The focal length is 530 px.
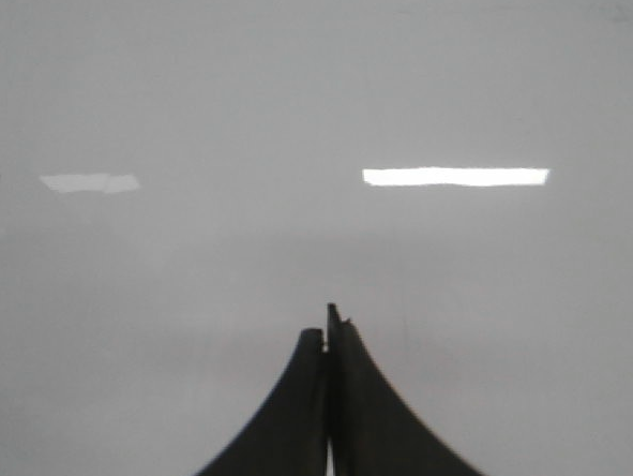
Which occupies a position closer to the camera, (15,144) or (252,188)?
(252,188)

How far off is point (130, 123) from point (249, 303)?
0.143 m

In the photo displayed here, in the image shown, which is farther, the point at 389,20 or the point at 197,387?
the point at 197,387

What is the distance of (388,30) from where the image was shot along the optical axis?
31.9 cm

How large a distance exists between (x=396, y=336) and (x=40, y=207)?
0.838 feet

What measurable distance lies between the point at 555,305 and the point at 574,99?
0.390ft

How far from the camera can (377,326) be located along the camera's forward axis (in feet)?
1.068

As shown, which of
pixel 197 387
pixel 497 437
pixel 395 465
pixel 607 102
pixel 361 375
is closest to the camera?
pixel 395 465

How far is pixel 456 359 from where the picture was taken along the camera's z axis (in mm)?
319

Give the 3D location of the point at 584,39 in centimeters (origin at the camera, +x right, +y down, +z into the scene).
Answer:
(15.3, -11.4, 30.0)

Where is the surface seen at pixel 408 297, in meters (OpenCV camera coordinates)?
(0.056, 0.036, 0.322)

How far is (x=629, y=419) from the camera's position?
306 mm

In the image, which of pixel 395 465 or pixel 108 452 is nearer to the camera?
pixel 395 465

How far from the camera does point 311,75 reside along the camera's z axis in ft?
1.076

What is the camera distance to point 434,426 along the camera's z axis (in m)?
0.324

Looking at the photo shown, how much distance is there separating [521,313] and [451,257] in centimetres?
5.1

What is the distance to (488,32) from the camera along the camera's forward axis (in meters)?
0.309

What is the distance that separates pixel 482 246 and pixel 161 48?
24.1cm

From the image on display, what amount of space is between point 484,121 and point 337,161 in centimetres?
9.0

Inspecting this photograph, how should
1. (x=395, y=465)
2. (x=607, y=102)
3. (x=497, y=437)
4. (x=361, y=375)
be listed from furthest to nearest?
(x=497, y=437)
(x=607, y=102)
(x=361, y=375)
(x=395, y=465)

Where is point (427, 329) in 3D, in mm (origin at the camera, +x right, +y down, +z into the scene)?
(67, 55, 321)

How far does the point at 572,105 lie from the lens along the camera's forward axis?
0.990ft

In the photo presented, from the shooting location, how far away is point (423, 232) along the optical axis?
0.318m
